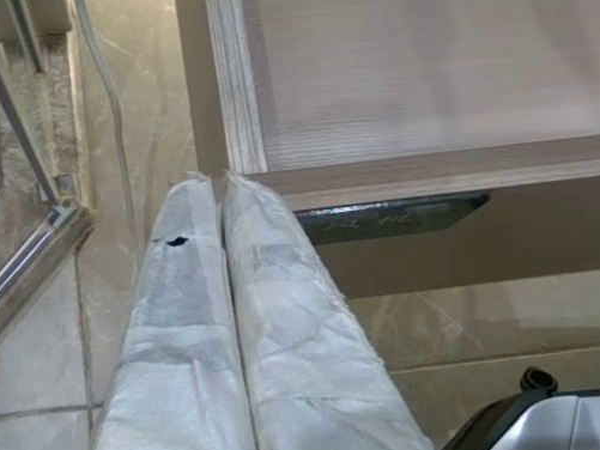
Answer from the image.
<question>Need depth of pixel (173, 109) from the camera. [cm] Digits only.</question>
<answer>73.0</answer>
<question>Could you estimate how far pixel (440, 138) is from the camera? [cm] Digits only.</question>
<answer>49.6</answer>
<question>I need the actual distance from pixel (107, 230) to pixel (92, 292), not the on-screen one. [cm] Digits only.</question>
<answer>5.9</answer>
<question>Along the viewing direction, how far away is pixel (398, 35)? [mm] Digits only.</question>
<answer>507</answer>
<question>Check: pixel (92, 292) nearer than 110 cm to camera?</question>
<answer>Yep.</answer>
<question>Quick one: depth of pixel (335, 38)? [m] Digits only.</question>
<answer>0.499</answer>
